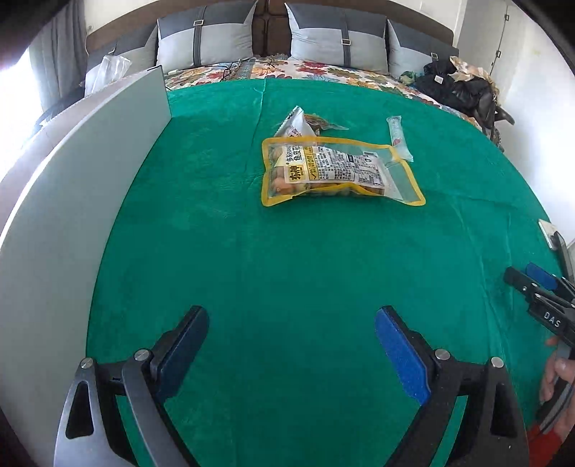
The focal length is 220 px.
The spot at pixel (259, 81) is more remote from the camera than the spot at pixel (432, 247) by 8.3 in.
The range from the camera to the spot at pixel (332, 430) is 3.7 in.
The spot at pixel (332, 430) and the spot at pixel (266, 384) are 1.9 in apart.
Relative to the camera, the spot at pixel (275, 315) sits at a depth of 5.2 in.
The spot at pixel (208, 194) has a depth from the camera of 7.3 in.
